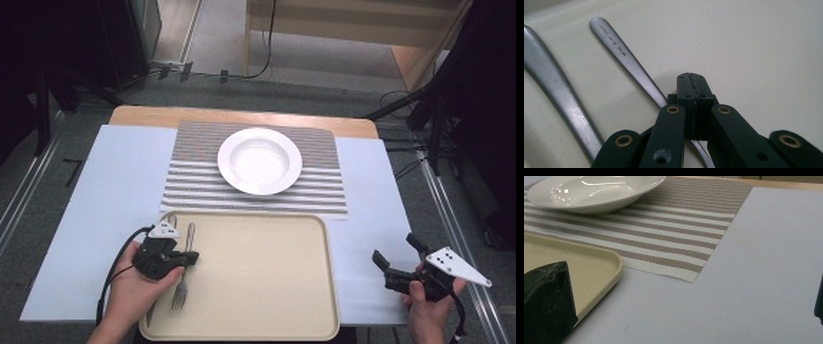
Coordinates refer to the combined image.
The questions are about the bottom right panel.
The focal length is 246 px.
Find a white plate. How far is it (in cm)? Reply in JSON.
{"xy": [598, 184], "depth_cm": 44.3}
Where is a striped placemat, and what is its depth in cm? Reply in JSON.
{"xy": [681, 223], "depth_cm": 32.6}
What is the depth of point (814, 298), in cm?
20.0
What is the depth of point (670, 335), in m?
0.18
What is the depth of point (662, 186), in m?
0.45
